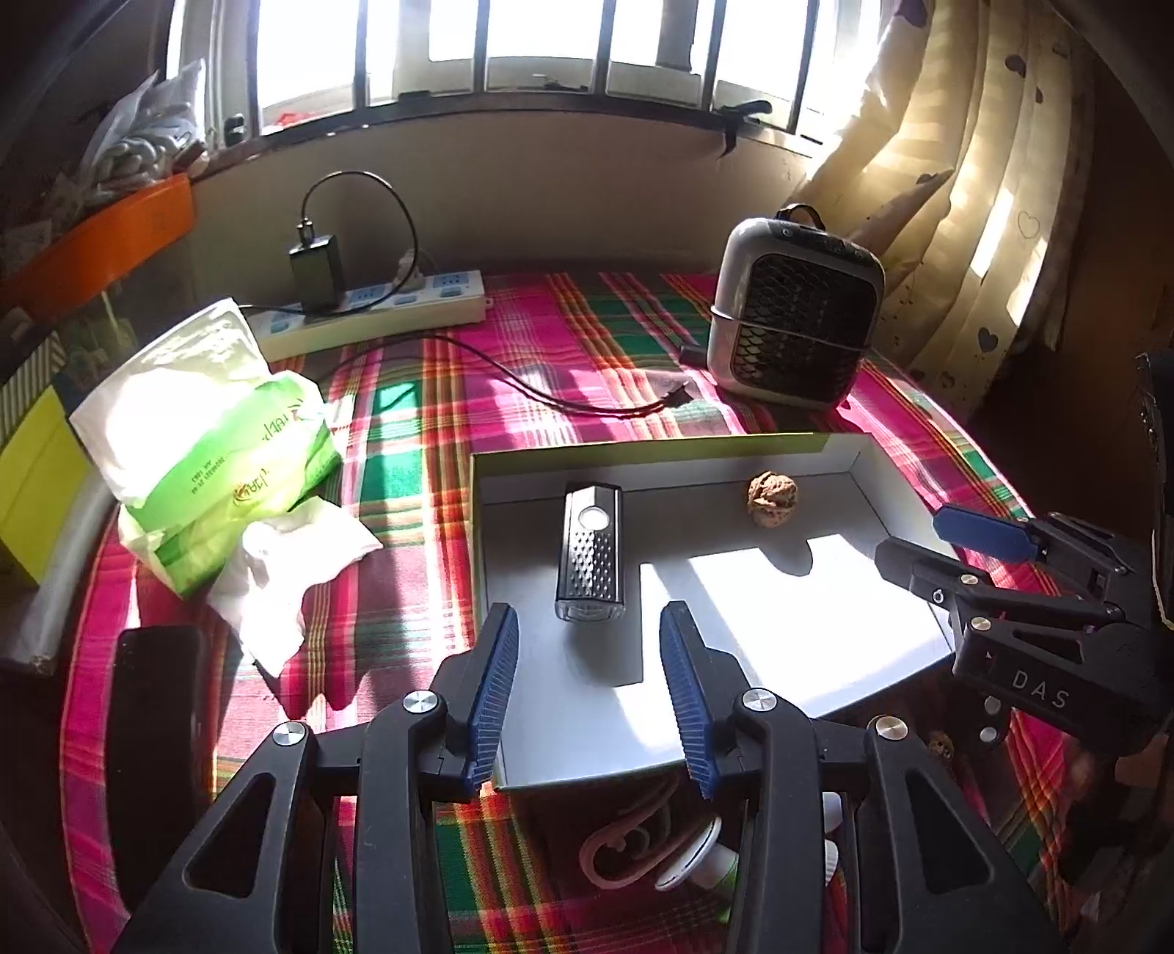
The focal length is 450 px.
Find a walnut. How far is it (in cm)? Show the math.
Location: (772, 498)
Opposite edges: (770, 527), (774, 471)
Size in the image = sqrt((774 - 770)**2 + (527 - 471)**2) = 56 px
True size ~ 2.9 cm
Distance = focal length * true size / size in the image = 450 * 2.9 / 56 = 23.3 cm
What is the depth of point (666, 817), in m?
0.13
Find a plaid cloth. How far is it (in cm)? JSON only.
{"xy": [601, 339], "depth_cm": 36.0}
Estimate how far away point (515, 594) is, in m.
0.19
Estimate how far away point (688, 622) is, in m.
0.11
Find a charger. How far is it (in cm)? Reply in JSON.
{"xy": [315, 263], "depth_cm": 29.8}
